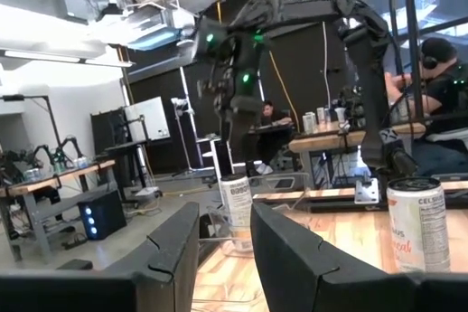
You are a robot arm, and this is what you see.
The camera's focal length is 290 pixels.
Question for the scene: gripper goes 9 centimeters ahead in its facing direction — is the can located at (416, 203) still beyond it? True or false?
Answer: true
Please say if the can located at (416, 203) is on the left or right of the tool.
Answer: right
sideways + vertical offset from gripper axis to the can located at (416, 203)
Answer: right 24.0 centimeters; down 9.9 centimeters
